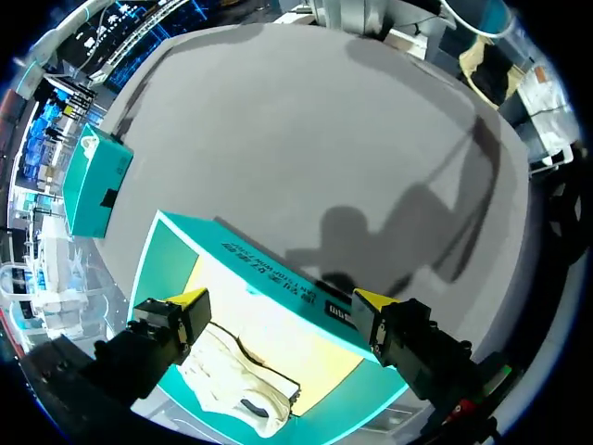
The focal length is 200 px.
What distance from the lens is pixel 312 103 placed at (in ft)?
1.093

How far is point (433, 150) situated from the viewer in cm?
28.0

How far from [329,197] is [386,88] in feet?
0.918

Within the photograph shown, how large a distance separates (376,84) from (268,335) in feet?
1.761

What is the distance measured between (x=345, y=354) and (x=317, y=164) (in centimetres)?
33.3

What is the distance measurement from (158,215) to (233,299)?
195 mm

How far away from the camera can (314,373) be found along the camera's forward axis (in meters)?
0.279

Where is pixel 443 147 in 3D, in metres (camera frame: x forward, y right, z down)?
(0.276, 0.298, -0.145)

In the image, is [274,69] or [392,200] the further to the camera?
[274,69]

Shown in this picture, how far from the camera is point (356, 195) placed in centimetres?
30.3

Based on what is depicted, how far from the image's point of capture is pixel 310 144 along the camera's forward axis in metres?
0.326

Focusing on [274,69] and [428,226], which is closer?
[428,226]

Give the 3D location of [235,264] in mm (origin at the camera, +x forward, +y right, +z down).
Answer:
(203, -59, 46)

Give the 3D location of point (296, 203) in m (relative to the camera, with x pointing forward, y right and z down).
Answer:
(0.320, 0.009, -0.030)

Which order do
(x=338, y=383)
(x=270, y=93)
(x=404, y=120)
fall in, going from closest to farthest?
(x=338, y=383)
(x=404, y=120)
(x=270, y=93)

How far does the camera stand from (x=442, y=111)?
0.914 feet

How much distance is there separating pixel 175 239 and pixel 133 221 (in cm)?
28.0

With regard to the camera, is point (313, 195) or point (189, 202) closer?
point (313, 195)

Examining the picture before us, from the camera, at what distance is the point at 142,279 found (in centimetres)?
21.6

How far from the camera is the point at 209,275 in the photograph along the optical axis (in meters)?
0.332

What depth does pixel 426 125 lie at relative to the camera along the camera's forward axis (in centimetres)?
28.5

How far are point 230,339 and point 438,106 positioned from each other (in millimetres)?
637

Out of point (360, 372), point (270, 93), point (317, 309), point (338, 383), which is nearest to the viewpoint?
point (317, 309)
